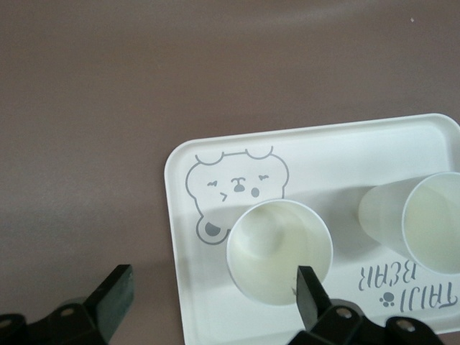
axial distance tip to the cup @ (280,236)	114 millimeters
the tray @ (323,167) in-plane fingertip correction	104 millimeters to the right, 60 millimeters up
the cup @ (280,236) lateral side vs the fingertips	Right
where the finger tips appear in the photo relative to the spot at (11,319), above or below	Above
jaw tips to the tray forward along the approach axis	127 millimeters
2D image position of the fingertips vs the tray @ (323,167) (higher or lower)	Lower
